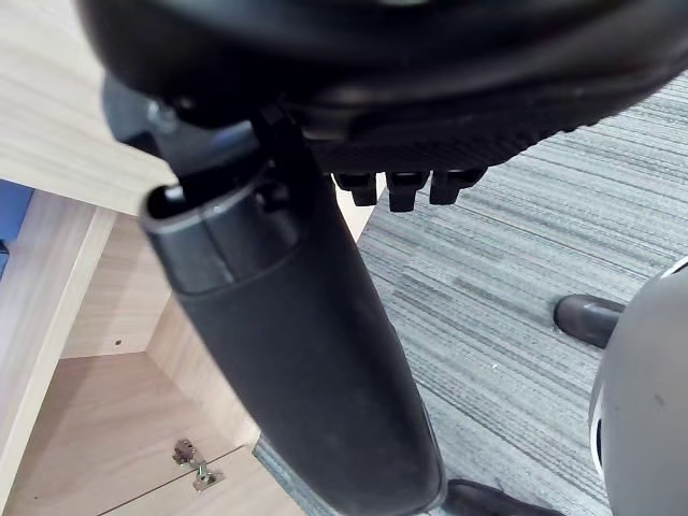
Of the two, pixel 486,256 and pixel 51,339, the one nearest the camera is pixel 51,339.
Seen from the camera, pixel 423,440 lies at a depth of 7.5 cm.
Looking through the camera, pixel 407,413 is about 7.0 cm away.
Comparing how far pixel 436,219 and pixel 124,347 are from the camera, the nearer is pixel 436,219.
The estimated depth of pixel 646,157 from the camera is 50.4 cm.
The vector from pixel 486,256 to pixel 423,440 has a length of 55.8 cm.
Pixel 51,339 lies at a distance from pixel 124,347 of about 53.1 cm.
